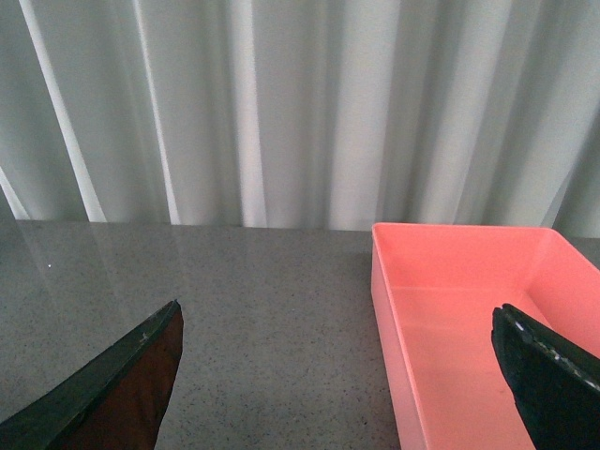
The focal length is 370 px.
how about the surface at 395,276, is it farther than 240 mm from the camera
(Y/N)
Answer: Y.
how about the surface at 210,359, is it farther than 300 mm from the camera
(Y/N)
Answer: Y.
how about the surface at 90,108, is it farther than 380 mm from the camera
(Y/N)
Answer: Y.
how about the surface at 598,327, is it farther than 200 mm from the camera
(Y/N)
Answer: Y.
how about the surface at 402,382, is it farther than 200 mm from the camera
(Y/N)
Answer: Y.
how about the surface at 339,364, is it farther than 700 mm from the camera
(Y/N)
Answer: N.
